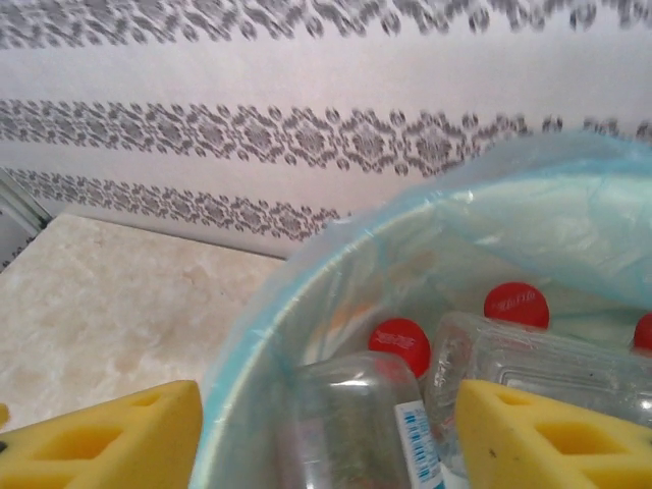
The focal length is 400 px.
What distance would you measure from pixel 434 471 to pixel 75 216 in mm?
788

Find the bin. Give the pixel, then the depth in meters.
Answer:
[256,337], 0.155 meters

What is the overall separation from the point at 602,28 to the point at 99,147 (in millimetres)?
557

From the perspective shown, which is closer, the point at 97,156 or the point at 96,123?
the point at 96,123

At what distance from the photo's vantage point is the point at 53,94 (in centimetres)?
48.2

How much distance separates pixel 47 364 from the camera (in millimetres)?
538

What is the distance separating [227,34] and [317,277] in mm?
266

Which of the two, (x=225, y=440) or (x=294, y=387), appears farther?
(x=294, y=387)

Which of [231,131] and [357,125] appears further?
[231,131]

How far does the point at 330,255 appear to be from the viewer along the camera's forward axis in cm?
17.3

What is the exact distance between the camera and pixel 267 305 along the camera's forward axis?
0.531ft

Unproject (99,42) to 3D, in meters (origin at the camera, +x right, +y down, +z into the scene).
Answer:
(-0.224, -0.204, 0.391)

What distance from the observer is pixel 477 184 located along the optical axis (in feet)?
0.58

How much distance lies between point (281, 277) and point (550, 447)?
0.397ft

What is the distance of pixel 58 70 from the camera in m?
0.44

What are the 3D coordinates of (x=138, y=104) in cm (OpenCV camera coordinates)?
(-21.0, -16.1, 44.3)

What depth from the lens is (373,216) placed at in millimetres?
179

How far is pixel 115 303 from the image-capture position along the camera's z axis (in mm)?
583
